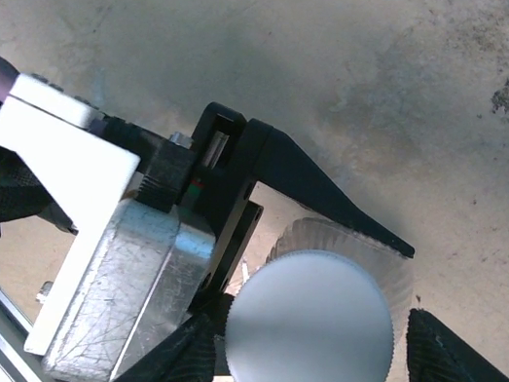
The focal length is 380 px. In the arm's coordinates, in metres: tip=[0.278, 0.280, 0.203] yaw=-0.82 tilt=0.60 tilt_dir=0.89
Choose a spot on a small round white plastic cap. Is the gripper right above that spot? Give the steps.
Small round white plastic cap: pixel (309, 338)
Where the gripper would land: (310, 331)
Offset right in the picture ≈ 0.001 m
Offset up in the picture ≈ -0.001 m
Picture right, in the arm's axes = (cos(yaw), sin(yaw)) = (cos(-0.82), sin(-0.82)) = (0.682, -0.731)
Picture up, in the arm's axes = (-sin(yaw), cos(yaw)) = (0.731, 0.682)
Move = offset right × picture right + offset up × picture up = 0.001 × (0.682, -0.731) + (-0.001) × (0.731, 0.682) = (0.000, -0.001) m
New position = tip + move = (0.278, 0.280) + (0.000, -0.001) = (0.278, 0.279) m
Distance to move = √(0.000² + (-0.001)²) = 0.001 m
Lined up (within 0.02 m)? 0.001 < 0.02, so yes
